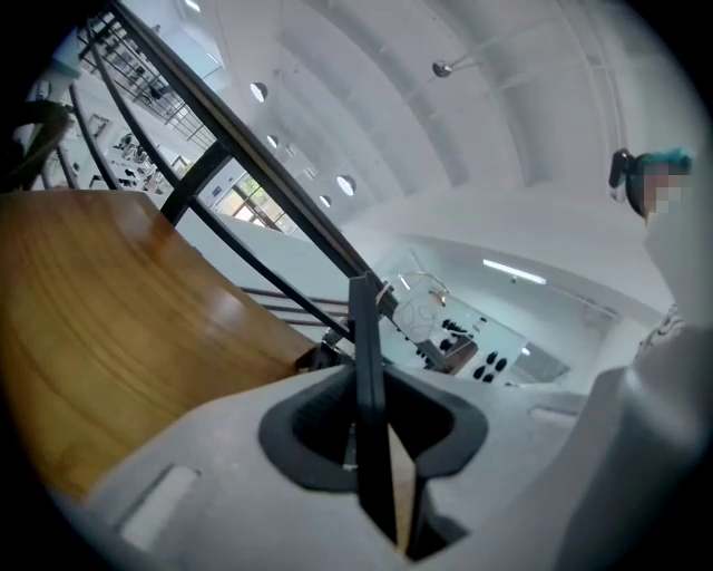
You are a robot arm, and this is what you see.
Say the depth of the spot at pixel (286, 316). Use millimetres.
around 2073 mm
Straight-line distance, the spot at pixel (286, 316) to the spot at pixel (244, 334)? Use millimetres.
around 1976 mm
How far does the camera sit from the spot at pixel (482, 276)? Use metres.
around 3.284 m
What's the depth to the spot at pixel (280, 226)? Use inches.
around 189.9 in
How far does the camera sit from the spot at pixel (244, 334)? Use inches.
around 11.1 in
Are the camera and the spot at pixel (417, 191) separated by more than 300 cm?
yep
